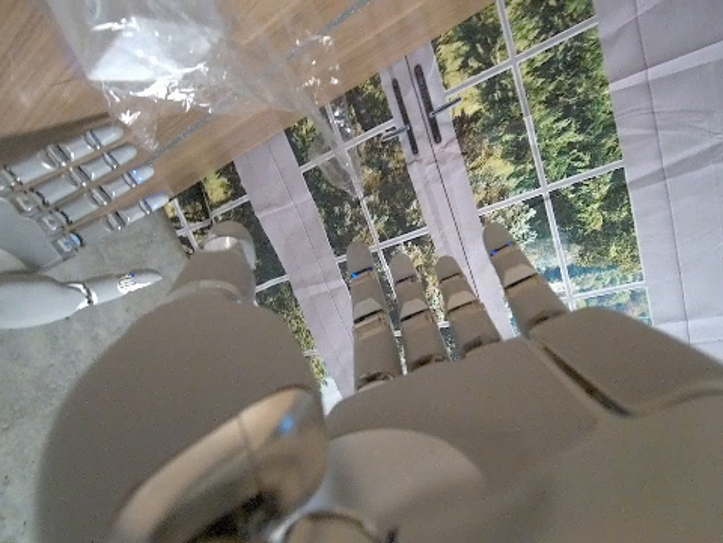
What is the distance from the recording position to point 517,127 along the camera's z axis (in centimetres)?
55.3

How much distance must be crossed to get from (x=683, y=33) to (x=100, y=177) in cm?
74.3

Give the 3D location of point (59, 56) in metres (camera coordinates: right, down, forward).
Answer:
(-0.207, -0.135, 0.247)

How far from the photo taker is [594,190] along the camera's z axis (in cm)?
53.8

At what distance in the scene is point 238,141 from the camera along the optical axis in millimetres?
643

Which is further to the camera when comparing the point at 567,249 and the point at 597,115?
the point at 567,249

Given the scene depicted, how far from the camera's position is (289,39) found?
1.179ft

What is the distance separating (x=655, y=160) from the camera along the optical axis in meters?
0.495

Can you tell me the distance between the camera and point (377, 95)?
0.623m

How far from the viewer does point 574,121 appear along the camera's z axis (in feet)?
1.710

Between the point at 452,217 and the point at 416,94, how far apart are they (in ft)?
0.699

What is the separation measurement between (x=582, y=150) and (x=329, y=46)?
1.375ft

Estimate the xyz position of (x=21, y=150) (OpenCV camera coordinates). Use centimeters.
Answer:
(-32.6, -10.7, 34.7)

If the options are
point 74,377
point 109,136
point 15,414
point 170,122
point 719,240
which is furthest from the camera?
point 74,377

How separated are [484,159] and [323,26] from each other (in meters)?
0.346

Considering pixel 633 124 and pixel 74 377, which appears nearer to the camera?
pixel 633 124

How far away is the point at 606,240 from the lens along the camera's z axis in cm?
55.3
